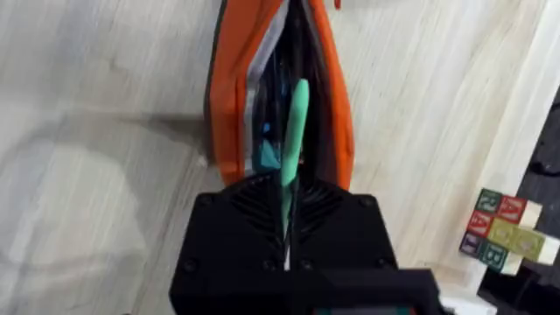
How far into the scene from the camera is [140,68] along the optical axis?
0.26m

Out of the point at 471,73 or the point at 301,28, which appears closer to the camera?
the point at 301,28

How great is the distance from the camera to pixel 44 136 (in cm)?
24.0

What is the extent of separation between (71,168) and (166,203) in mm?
78

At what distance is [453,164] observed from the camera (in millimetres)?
403

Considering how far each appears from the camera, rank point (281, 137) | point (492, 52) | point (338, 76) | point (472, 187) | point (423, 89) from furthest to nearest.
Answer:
point (472, 187)
point (492, 52)
point (423, 89)
point (281, 137)
point (338, 76)

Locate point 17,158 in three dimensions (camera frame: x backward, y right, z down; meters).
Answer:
(-0.236, -0.196, 0.004)

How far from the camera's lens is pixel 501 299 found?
1.16m

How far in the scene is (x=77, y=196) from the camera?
0.26m

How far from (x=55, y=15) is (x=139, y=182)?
137 millimetres

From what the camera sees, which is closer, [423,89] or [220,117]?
[220,117]

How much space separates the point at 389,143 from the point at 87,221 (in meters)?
0.30

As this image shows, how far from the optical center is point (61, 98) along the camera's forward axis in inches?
9.43

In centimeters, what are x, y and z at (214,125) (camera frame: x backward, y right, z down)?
(-21.9, -4.7, -1.9)

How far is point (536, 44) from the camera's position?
42.0cm

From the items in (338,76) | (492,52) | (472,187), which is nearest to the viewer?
(338,76)

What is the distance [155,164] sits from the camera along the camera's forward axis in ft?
0.89

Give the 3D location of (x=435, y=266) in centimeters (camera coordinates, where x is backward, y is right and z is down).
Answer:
(-42.5, 20.2, 15.1)

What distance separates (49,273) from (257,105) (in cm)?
21.6

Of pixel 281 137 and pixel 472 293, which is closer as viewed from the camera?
pixel 281 137

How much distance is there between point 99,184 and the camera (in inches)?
10.19

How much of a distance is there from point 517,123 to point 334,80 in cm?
36.5

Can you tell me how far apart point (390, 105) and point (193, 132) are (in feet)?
0.69
